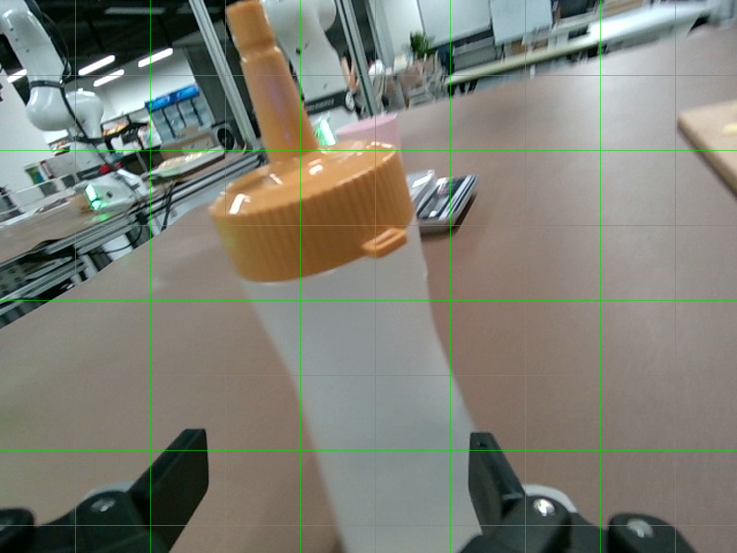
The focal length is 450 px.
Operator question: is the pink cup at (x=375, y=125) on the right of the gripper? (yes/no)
Yes.
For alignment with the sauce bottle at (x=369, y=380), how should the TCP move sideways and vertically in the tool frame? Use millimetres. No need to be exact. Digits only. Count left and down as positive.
(-10, -33)
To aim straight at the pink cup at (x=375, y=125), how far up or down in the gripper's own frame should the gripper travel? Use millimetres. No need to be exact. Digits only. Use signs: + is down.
-191
